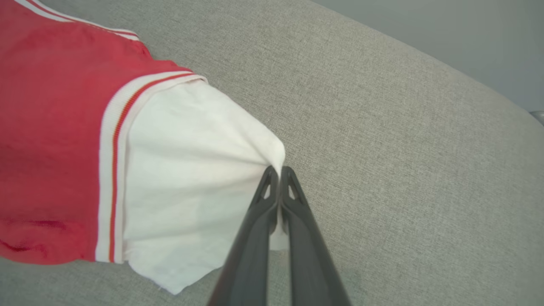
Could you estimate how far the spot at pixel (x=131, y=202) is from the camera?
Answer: 138 millimeters
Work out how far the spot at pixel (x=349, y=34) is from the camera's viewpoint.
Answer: 225 millimeters
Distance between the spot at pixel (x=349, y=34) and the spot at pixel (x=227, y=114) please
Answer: 181 millimeters
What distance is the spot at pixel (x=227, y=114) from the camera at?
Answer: 129 millimeters
